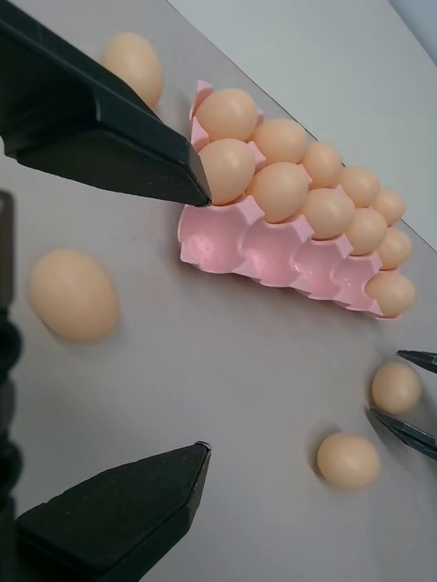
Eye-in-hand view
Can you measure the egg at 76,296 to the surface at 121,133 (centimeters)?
11.5 cm

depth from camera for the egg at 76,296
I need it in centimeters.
16.1 cm

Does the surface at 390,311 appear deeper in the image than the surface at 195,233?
Yes

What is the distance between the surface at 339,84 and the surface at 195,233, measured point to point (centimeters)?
31.6 cm

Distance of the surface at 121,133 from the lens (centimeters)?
6.1 cm

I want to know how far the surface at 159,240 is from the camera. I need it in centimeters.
22.9 cm

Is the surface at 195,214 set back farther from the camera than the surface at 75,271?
Yes

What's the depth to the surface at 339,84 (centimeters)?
41.3 cm

